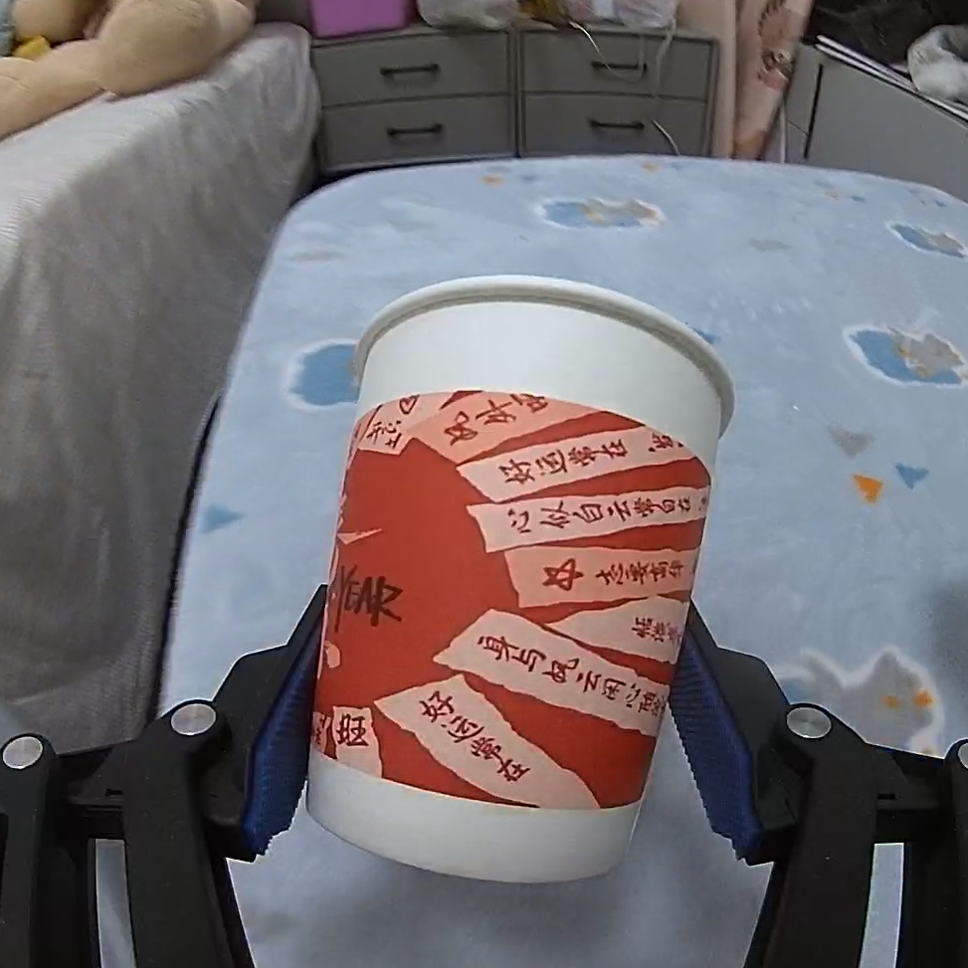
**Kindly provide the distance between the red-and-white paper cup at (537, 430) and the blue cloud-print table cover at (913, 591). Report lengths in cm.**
Approximately 19.9 cm

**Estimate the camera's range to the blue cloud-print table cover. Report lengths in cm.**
Approximately 19.3 cm

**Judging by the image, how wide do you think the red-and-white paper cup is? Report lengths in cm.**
Approximately 5.2 cm

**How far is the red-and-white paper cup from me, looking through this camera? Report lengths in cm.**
Approximately 7.9 cm

